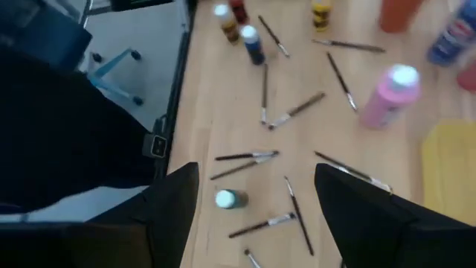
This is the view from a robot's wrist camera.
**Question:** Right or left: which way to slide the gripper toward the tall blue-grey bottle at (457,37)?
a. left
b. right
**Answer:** b

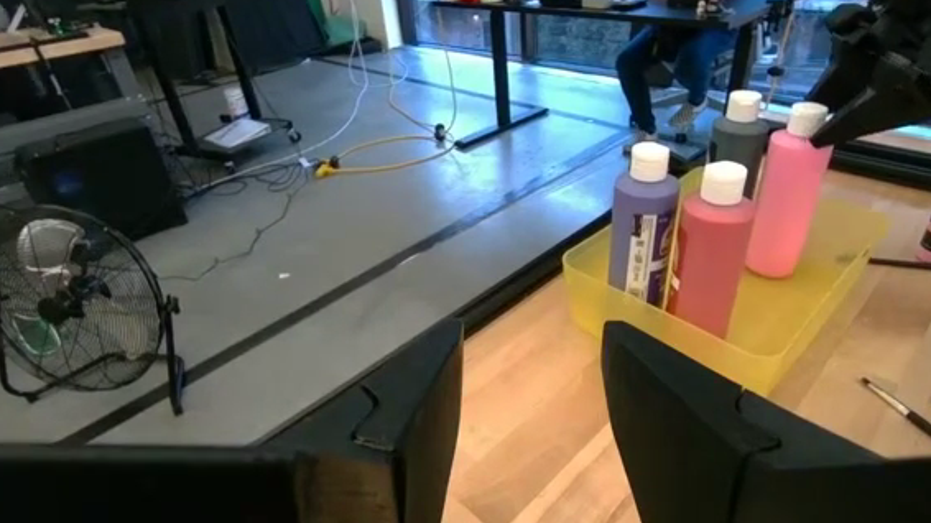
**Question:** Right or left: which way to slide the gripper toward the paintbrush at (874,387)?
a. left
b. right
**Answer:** b

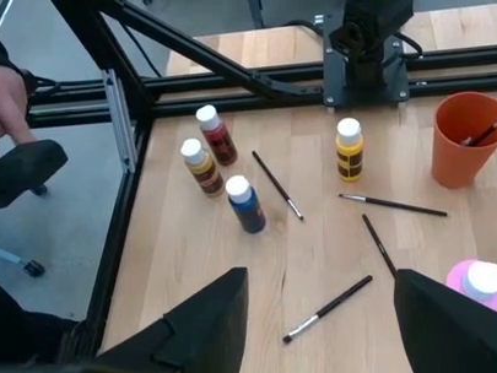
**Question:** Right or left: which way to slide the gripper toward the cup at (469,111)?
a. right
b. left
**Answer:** a

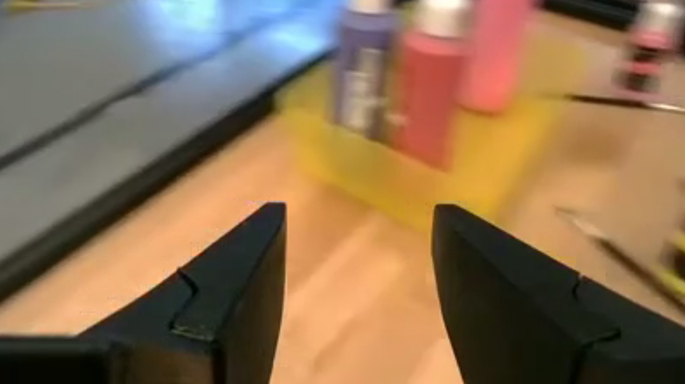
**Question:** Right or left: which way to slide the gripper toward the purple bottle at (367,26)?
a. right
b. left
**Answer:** a

